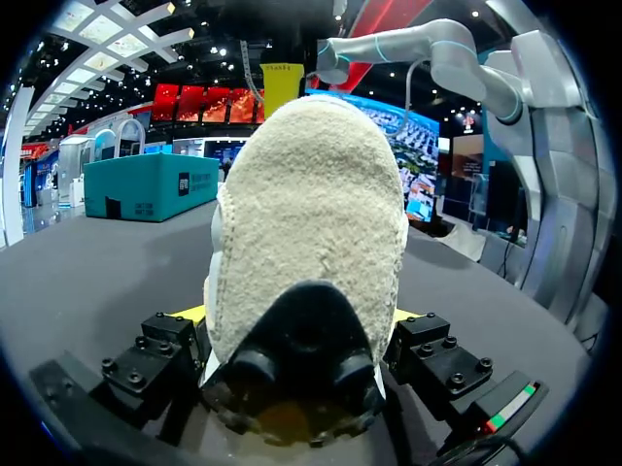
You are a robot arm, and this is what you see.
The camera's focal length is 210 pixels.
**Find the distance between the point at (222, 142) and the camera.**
around 5.18 metres

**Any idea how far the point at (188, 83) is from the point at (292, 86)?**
around 6.76 metres

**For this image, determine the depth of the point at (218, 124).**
around 4.95 metres

